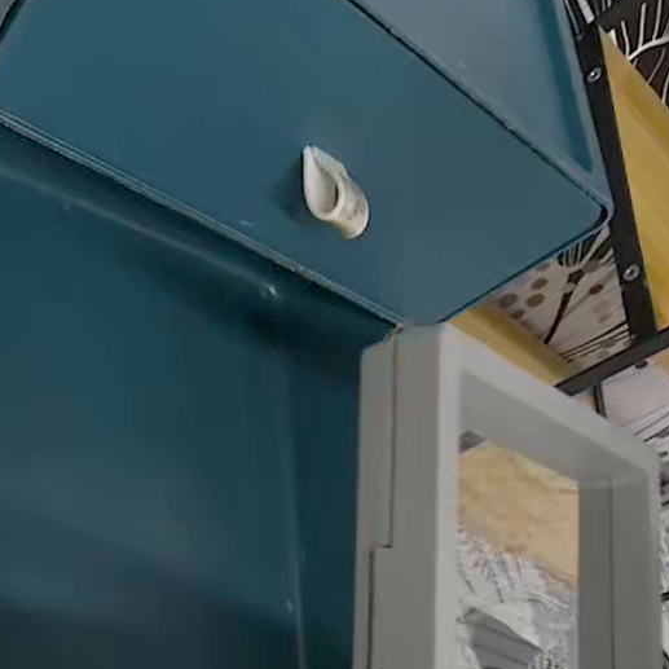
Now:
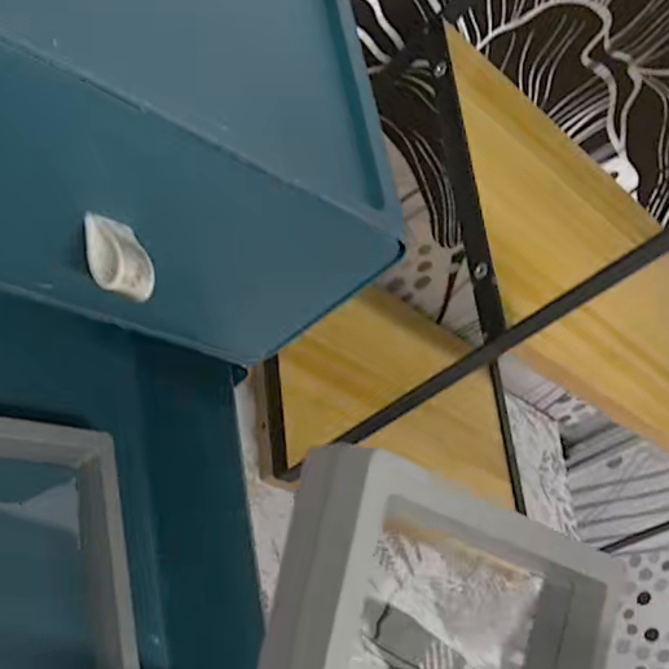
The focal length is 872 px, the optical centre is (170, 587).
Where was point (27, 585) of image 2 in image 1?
[178, 533]
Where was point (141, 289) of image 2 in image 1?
[356, 223]
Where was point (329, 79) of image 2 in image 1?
[539, 35]
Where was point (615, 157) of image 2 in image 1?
out of view
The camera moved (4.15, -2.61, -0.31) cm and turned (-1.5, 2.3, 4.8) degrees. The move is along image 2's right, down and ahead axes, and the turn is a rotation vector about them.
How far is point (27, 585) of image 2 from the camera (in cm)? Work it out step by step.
Match in image 1: (178, 533)
Lens distortion: small
Corrected for the turn = (178, 533) rotated by (1.5, -2.3, -4.8) degrees = (137, 511)
Shift in x = 137 − 27 = 110 px
Pixels from centre = 137 − 170 = -33 px
Depth = (focal length × move right − pixels from centre × move ahead) / shift = (872 × 4.15 − (-33) × (-0.31)) / 110 = (3618.8 − 10.23) / 110 = 3608.57 / 110 = 32.8 cm
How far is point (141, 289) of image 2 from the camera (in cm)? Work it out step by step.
Match in image 1: (356, 223)
Lens distortion: small, but non-square pixels can throw off triangulation
Depth ≈ 24.6 cm
